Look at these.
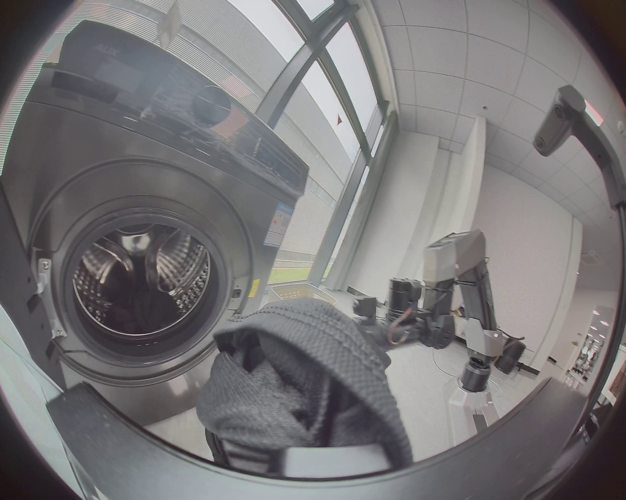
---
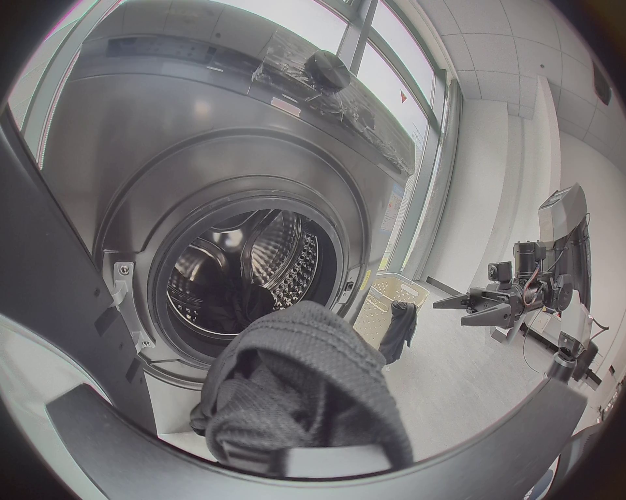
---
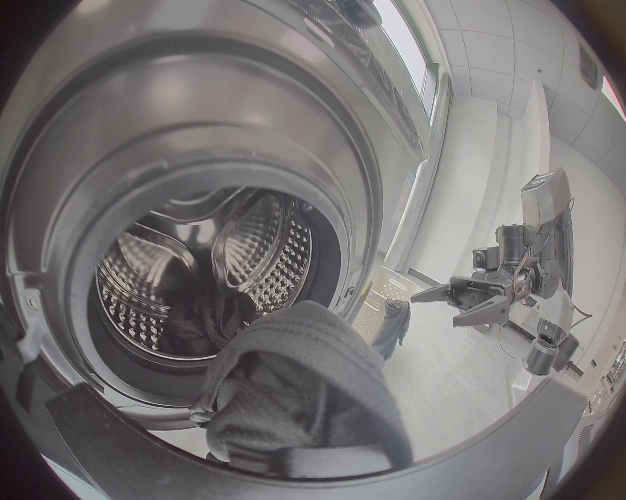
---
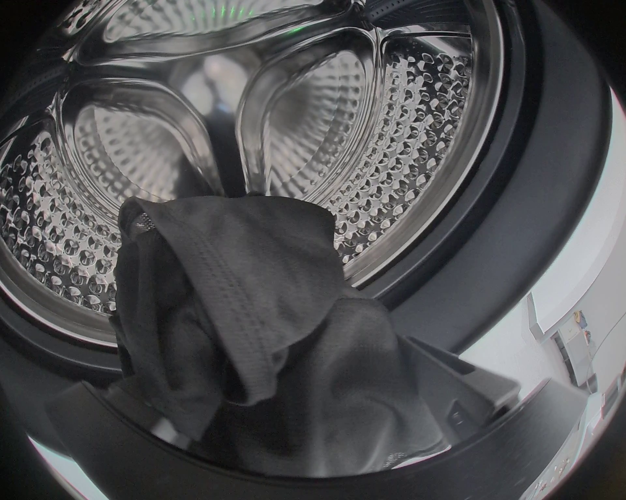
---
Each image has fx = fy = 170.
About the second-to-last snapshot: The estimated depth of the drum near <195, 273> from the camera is 0.4 m.
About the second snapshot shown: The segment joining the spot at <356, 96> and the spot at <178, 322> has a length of 0.4 m.
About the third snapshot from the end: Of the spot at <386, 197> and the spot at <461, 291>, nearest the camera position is the spot at <386, 197>.
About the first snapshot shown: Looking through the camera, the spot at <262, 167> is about 0.3 m away.
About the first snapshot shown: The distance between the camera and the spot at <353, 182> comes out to 2.1 m.
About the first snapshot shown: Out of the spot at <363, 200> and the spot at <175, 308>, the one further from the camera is the spot at <363, 200>.
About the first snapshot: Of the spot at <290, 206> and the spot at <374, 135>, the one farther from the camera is the spot at <374, 135>.
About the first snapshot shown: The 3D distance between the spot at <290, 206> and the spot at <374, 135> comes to 2.4 m.
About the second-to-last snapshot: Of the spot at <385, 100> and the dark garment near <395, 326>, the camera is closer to the spot at <385, 100>.
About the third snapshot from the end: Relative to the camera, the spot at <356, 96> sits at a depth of 0.2 m.
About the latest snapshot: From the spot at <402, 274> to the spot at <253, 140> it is 0.2 m.
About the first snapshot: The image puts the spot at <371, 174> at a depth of 2.1 m.
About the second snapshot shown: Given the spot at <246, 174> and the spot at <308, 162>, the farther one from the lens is the spot at <308, 162>.
